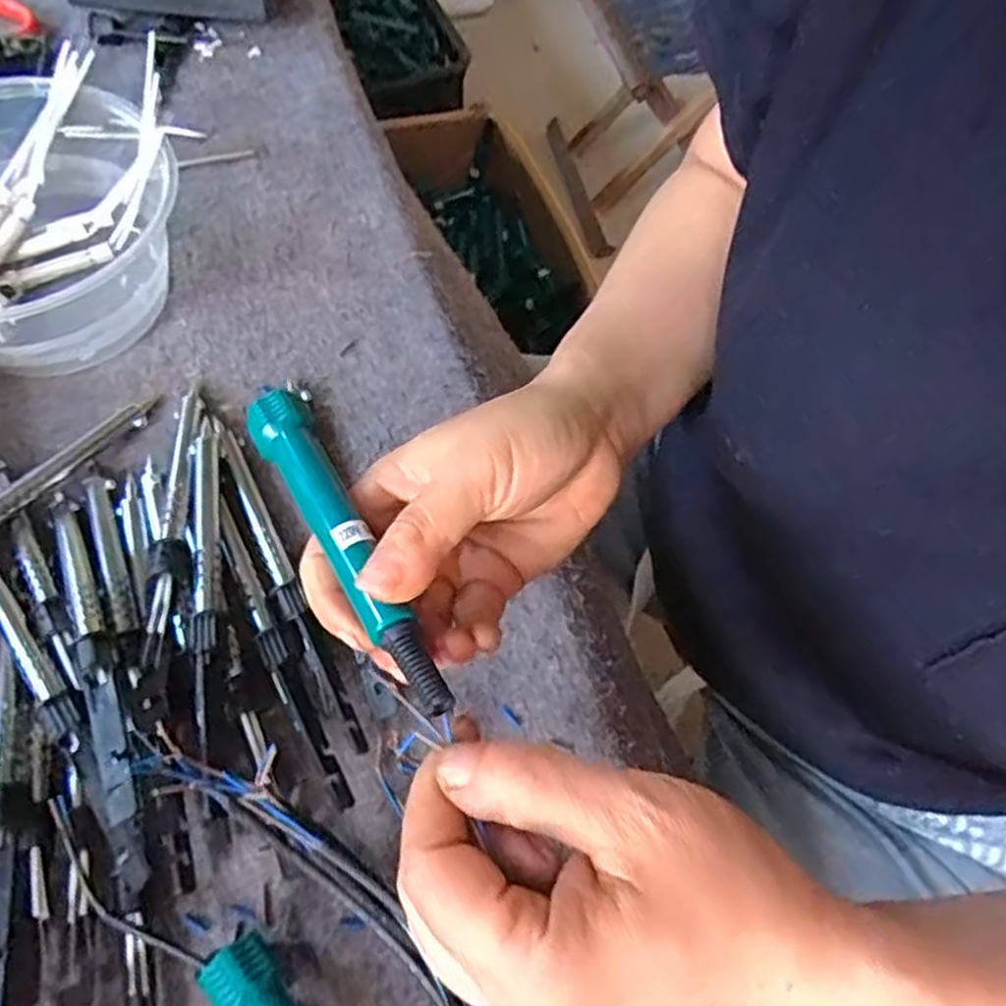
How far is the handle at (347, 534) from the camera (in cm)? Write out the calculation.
Endpoints: (264, 390), (428, 715)
Actual size ≈ 12.5 cm
Size in the image = √((428 − 264)² + (715 − 390)²) = 364 px
Focal length ≈ 760 px
Distance from the camera = focal length × actual size ÷ size in the image = 760 × 12.5 ÷ 364 = 26.1 cm
